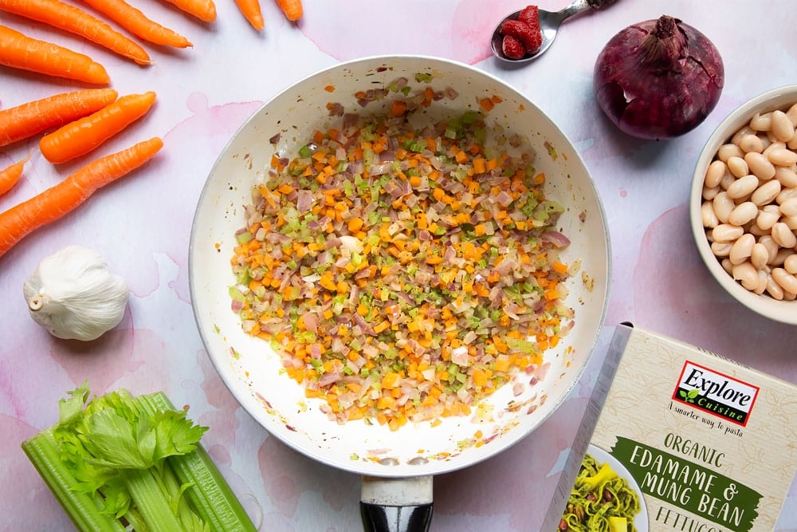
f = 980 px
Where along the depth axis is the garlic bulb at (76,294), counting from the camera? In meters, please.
around 0.584 m
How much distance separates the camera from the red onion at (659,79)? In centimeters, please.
around 56.4 cm
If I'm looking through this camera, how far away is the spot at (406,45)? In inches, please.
around 24.3 in
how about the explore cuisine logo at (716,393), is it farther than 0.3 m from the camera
yes
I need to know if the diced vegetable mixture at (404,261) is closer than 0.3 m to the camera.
no
